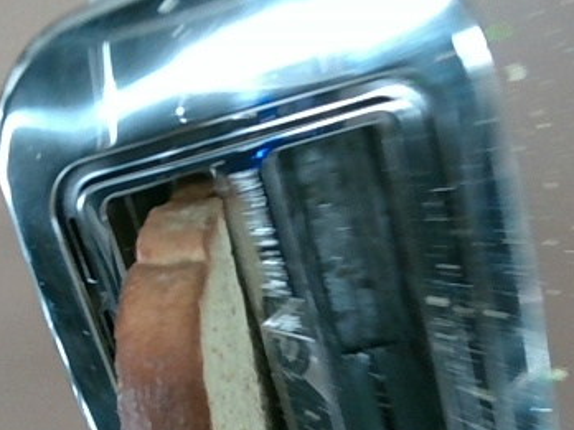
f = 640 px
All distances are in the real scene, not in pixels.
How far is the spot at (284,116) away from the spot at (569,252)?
approximately 26.5 cm
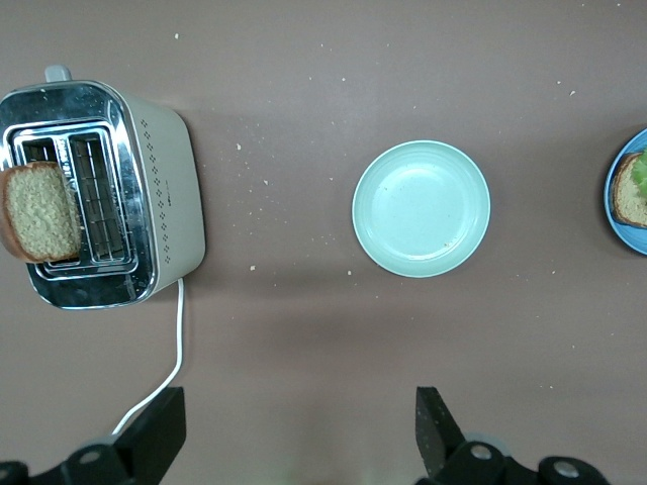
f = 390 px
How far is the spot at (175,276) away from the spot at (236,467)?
approximately 39.3 cm
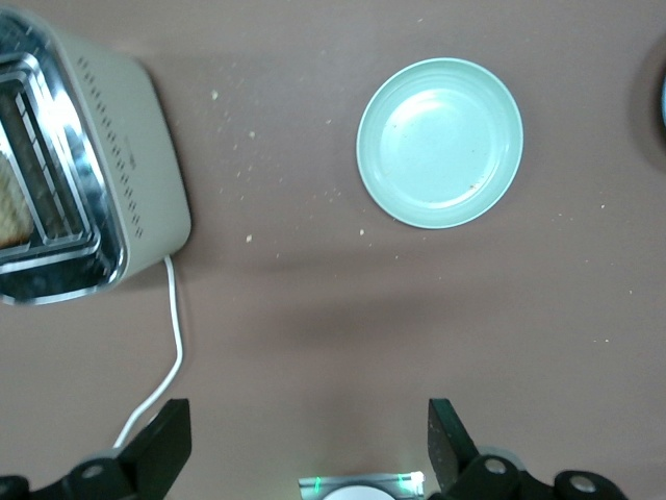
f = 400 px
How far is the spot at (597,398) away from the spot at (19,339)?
approximately 85.6 cm
